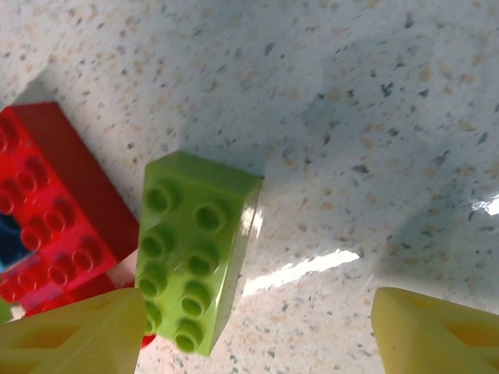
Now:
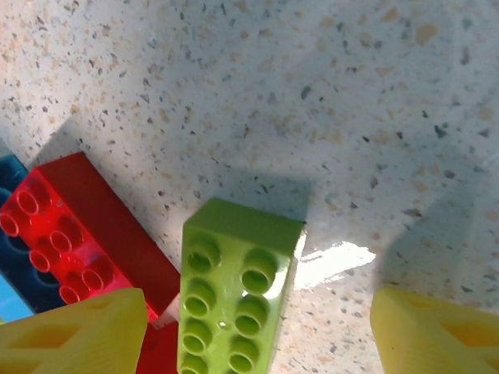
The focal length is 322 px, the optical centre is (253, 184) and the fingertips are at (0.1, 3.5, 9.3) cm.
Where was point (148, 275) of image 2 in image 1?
[111, 224]
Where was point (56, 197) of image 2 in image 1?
[25, 137]
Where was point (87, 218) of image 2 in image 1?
[54, 161]
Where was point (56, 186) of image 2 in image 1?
[26, 126]
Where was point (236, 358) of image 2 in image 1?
[187, 302]
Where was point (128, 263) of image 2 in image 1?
[93, 212]
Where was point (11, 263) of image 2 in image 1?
out of view
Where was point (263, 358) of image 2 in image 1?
[213, 305]
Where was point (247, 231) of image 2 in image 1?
[206, 177]
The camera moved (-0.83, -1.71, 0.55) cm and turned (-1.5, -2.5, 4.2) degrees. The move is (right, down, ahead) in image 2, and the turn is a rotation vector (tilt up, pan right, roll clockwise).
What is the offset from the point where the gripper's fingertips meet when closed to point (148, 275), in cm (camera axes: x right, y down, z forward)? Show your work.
Same point in image 1: (111, 224)
Lens distortion: small
Without the rotation = (111, 224) rotated by (1.5, 2.5, -4.2) degrees = (131, 224)
Disparity in y = 224 - 275 = -51 px
Pixels from centre = 224 - 184 = 40 px
Depth = (focal length × move down - pixels from centre × move ahead) / disparity = (322 × (-1.71) - 40 × 0.55) / (-51) = (-550.62 - 22) / (-51) = -572.62 / (-51) = 11.2 cm
Right of the camera = (x - centre x) × depth / focal length = (148 - 253) × 11.2 / 322 = -3.7 cm
Down from the camera = (y - centre y) × depth / focal length = (275 - 184) × 11.2 / 322 = 3.2 cm
Offset = (right, down, depth) - fingertips = (-3.7, 3.2, 11.2) - (0.1, 3.5, 9.3) = (-3.8, -0.3, 1.9) cm
Is that point where the fingertips would close? no
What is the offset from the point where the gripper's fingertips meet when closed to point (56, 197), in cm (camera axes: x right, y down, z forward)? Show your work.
Same point in image 1: (25, 137)
Lens distortion: small
Without the rotation = (25, 137) rotated by (1.5, 2.5, -4.2) degrees = (42, 146)
Disparity in y = 146 - 197 = -51 px
Pixels from centre = 146 - 184 = -38 px
Depth = (focal length × move down - pixels from centre × move ahead) / disparity = (322 × (-1.71) - (-38) × 0.55) / (-51) = (-550.62 - (-20.9)) / (-51) = -529.72 / (-51) = 10.4 cm
Right of the camera = (x - centre x) × depth / focal length = (56 - 253) × 10.4 / 322 = -6.4 cm
Down from the camera = (y - centre y) × depth / focal length = (197 - 184) × 10.4 / 322 = 0.4 cm
Offset = (right, down, depth) - fingertips = (-6.4, 0.4, 10.4) - (0.1, 3.5, 9.3) = (-6.5, -3.1, 1.1) cm
Is that point where the fingertips would close? no
